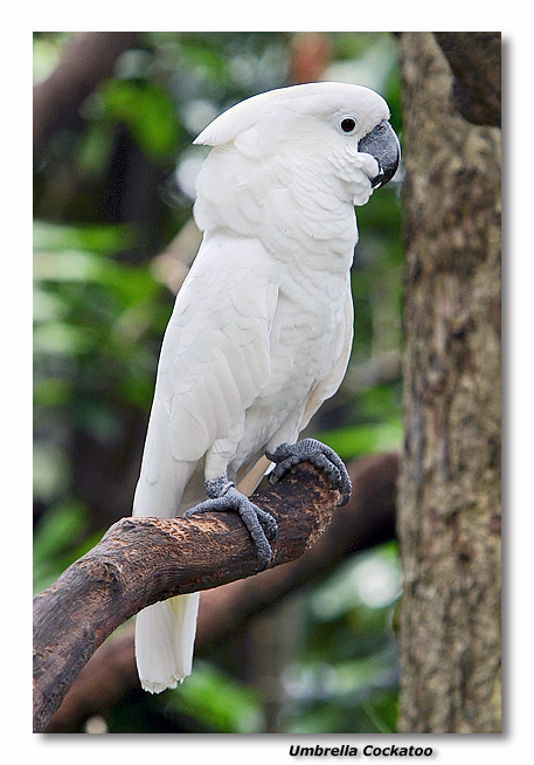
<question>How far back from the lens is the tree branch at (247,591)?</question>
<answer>113.1 centimeters</answer>
